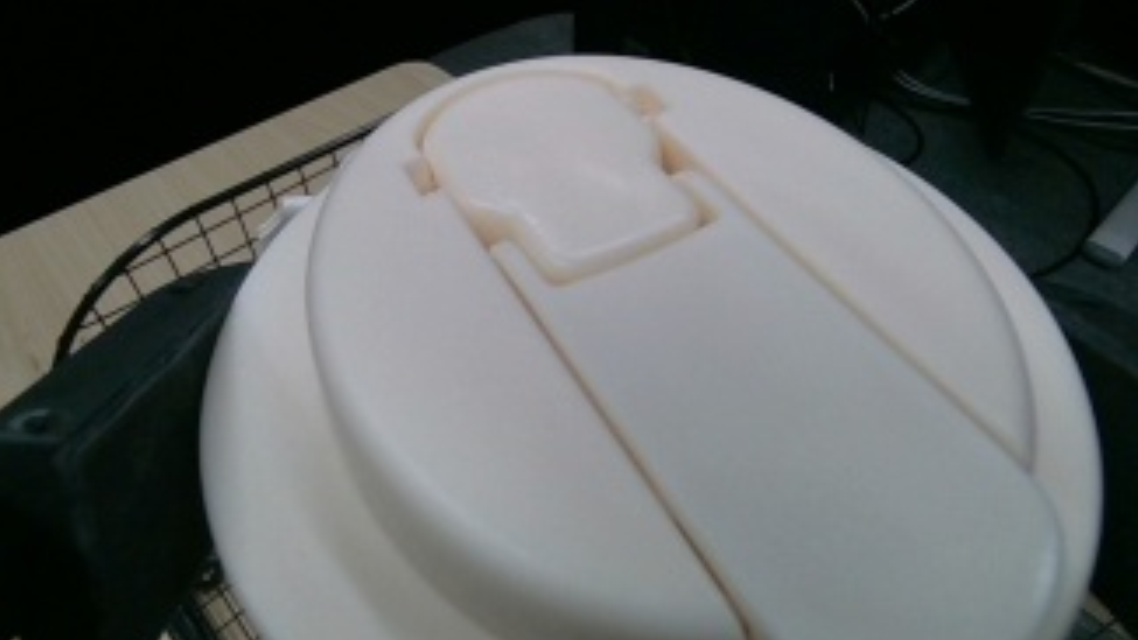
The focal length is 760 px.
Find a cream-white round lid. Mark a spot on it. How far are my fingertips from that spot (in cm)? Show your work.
Where the fingertips would meet: pixel (598, 281), depth ≈ 11.2 cm
Cream-white round lid: pixel (691, 393), depth ≈ 6.3 cm
Ahead = object depth - fingertip depth = 6.3 - 11.2 = -4.9 cm
Right of the fingertips ≈ 0.4 cm
Down from the fingertips ≈ 0.6 cm
Distance = √(ahead² + right² + down²) = √((-4.9)² + 0.4² + 0.6²) = 5.0 cm
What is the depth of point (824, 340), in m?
0.07
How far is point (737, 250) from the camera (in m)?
0.07
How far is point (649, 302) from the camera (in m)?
0.07
